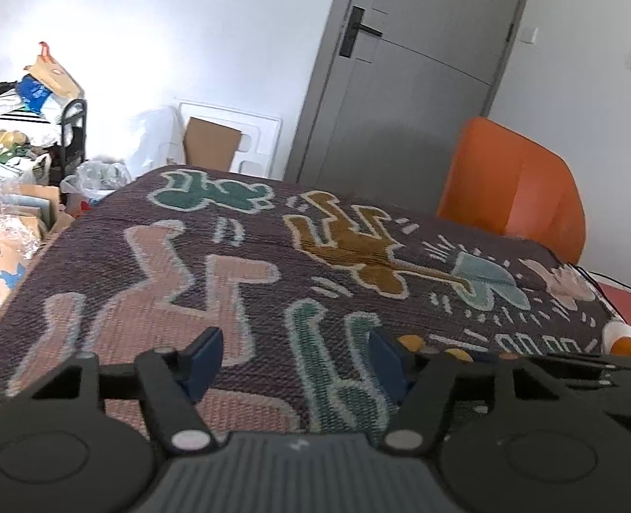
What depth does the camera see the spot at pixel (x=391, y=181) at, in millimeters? 1743 mm
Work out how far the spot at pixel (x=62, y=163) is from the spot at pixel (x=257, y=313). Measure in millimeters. 1540 mm
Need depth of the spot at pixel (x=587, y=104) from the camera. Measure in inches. 38.1 in
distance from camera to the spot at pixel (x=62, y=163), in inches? 49.9 in
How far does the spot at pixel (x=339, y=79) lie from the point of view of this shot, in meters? 1.453 m
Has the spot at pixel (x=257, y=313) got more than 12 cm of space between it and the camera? yes
